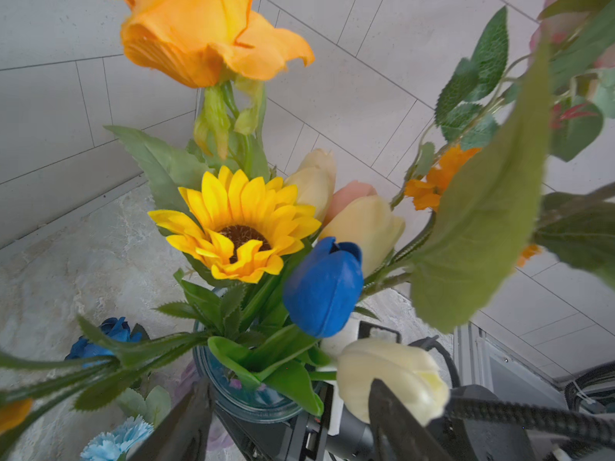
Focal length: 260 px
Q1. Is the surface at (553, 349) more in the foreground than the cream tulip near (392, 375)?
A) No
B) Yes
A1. A

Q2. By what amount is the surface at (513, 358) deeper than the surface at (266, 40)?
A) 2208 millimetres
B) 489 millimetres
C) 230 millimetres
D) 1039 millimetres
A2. B

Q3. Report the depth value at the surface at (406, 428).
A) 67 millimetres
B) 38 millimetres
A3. A

